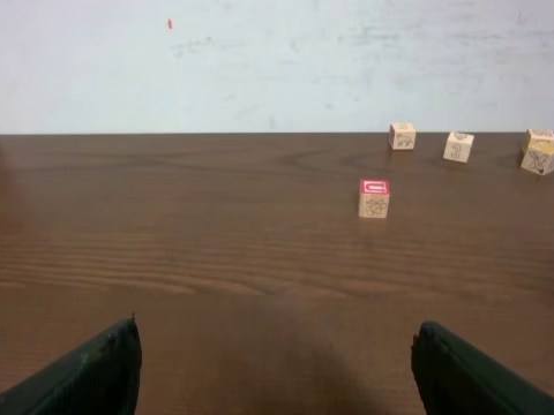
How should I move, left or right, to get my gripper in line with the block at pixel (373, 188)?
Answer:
right
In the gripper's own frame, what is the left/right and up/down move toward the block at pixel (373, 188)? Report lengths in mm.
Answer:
right by 101 mm; down by 83 mm
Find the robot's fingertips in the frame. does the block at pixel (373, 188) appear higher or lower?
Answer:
higher
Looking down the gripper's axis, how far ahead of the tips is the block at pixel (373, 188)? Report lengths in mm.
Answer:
294 mm
